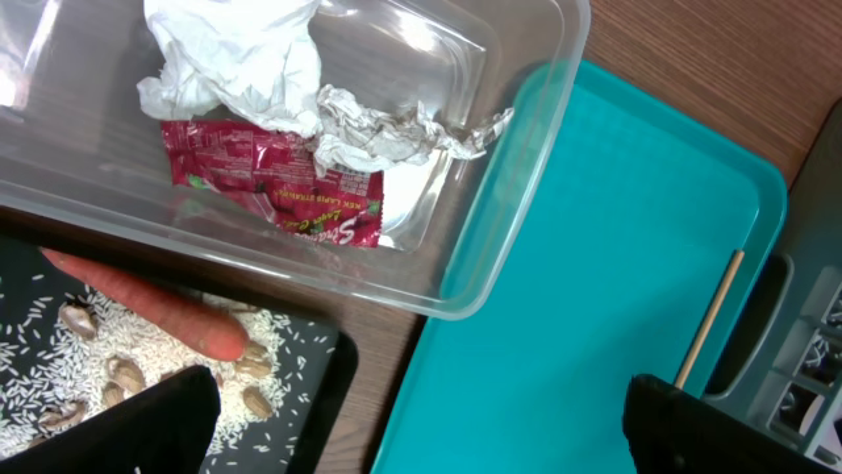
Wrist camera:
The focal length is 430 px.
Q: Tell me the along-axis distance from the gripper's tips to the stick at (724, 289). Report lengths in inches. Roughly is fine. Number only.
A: 11
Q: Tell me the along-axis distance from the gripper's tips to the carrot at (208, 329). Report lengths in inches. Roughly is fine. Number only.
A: 6
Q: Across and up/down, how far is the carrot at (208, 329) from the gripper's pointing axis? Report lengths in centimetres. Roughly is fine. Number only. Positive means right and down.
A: -13, 10
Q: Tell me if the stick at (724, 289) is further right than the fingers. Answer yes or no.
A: yes
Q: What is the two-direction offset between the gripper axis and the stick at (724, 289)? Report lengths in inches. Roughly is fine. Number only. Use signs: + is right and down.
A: 11, 6
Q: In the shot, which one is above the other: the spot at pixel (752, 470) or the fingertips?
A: the fingertips
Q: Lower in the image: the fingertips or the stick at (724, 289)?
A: the fingertips
